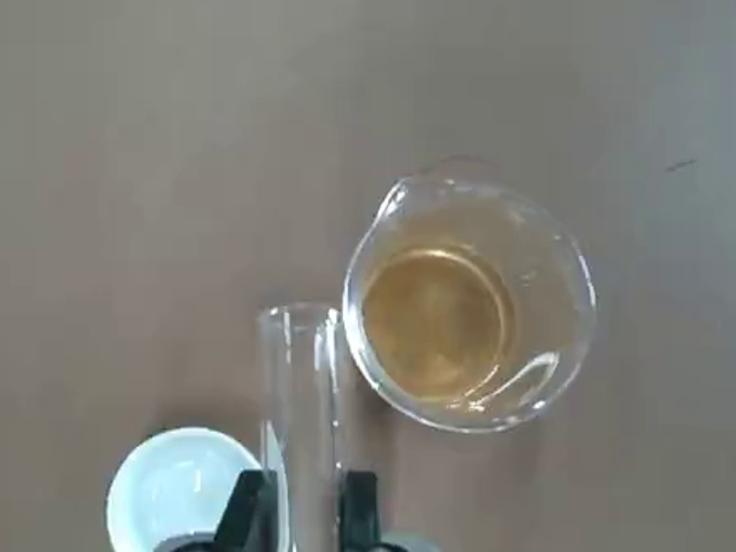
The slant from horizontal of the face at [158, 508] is 3 degrees.
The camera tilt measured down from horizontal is 81 degrees.
